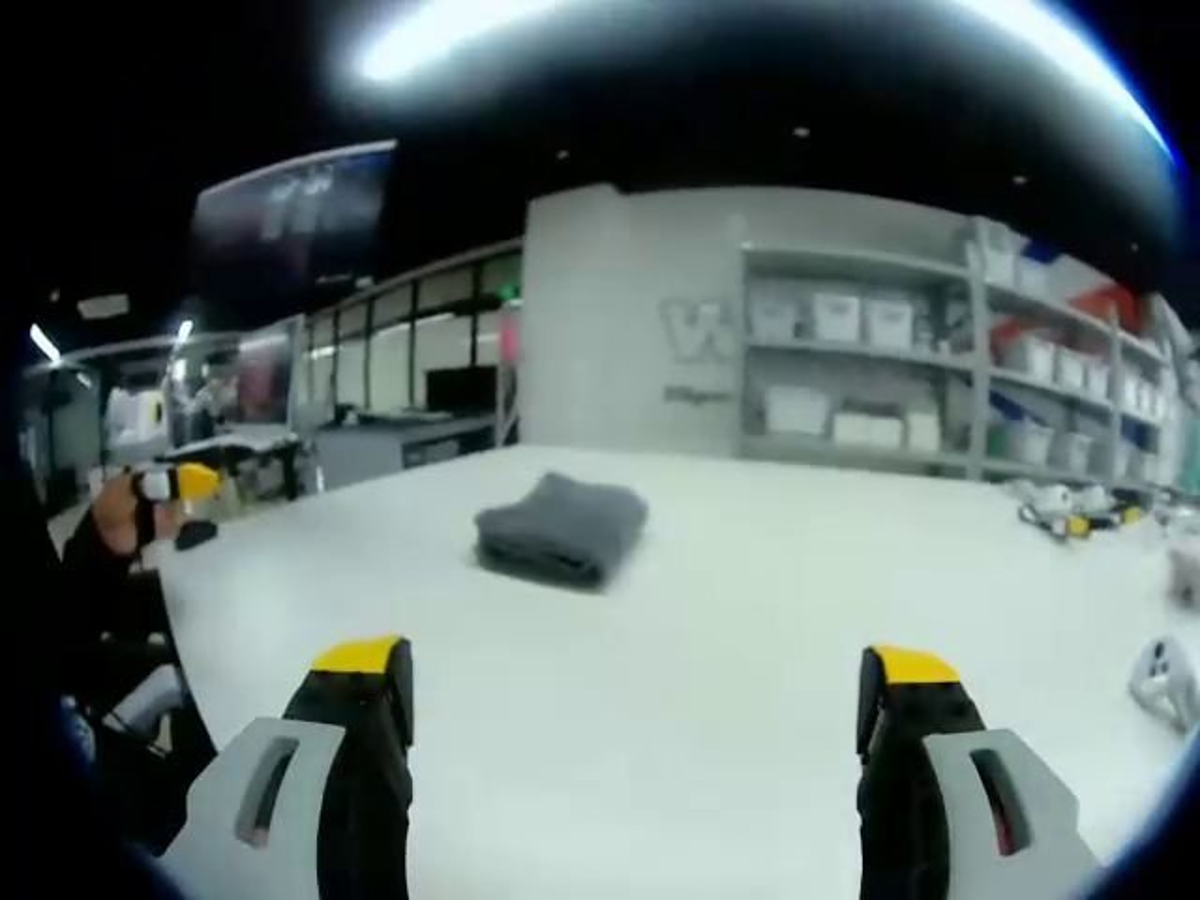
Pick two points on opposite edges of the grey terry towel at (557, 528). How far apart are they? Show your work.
True span: about 17.4 cm
Edge pixels: (480, 512), (632, 544)
Span in pixels = sqrt((632 - 480)^2 + (544 - 512)^2) = 155 px
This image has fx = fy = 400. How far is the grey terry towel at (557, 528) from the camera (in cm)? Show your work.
Distance = focal length * true span / span in pixels = 400 * 17.4 / 155 = 44.9 cm
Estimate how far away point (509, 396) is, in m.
2.91
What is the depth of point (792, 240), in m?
2.32
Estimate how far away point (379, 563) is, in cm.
39.7
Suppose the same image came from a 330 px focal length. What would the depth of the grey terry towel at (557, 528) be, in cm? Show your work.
Distance = focal length * true span / span in pixels = 330 * 17.4 / 155 = 37.0 cm
